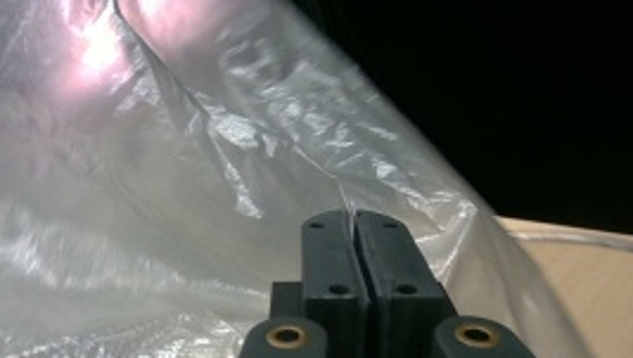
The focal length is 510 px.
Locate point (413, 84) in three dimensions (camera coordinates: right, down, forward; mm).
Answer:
(245, -239, 1328)

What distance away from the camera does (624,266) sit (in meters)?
0.41

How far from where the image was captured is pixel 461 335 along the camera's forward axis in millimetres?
70

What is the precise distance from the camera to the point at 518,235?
1.637 feet

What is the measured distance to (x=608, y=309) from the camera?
373mm

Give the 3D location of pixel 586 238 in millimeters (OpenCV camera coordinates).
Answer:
(244, 54, 462)

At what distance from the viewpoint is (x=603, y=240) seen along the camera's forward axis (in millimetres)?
453

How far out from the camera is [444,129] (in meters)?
1.32

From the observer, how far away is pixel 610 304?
0.38 meters

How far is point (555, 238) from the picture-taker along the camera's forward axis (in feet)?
1.56

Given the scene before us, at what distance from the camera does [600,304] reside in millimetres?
378

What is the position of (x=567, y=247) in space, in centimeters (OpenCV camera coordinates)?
(22.5, 6.2, 45.9)
